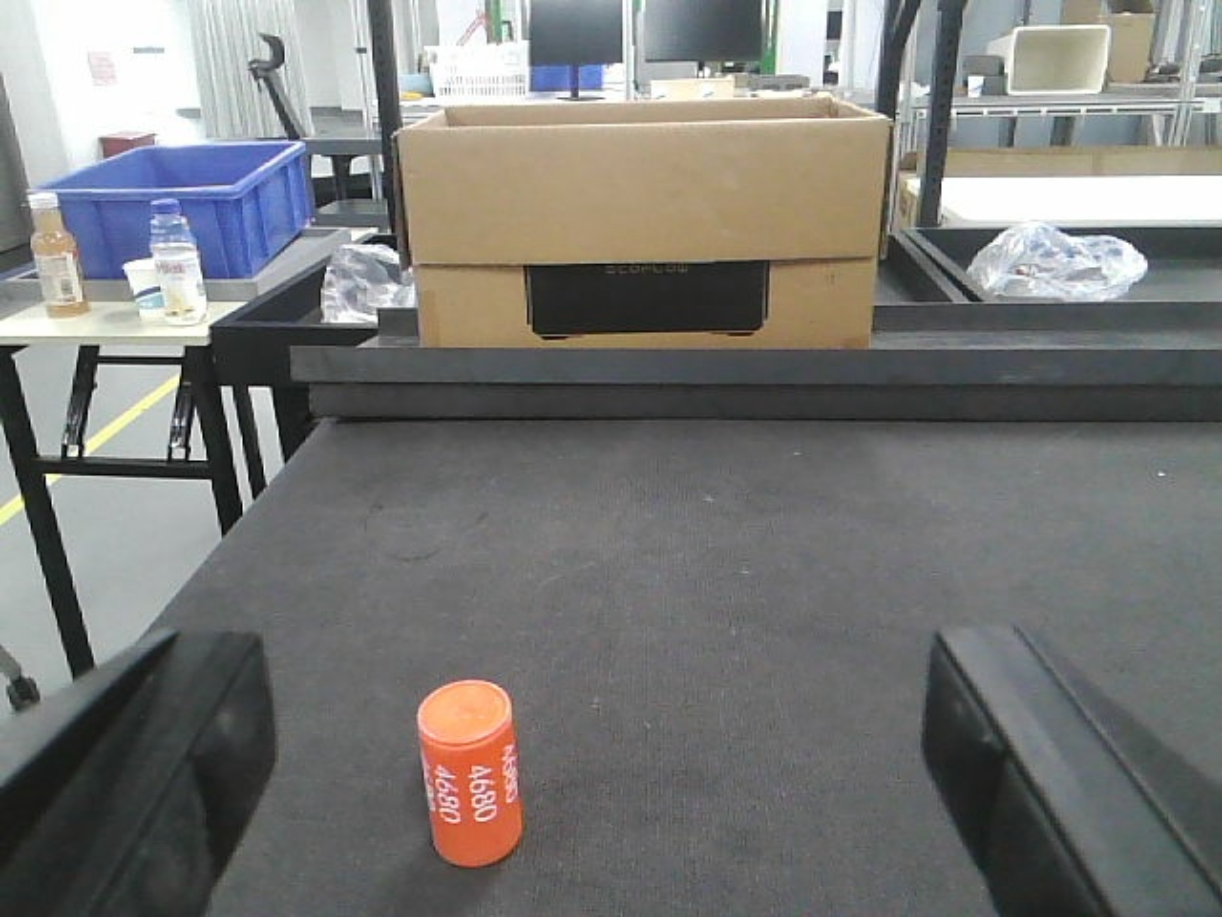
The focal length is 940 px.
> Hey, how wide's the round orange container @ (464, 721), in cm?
4.5 cm
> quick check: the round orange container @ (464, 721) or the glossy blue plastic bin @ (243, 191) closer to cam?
The round orange container
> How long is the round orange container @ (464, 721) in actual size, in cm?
8.9 cm
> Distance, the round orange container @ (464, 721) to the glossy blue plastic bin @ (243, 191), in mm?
1324 mm
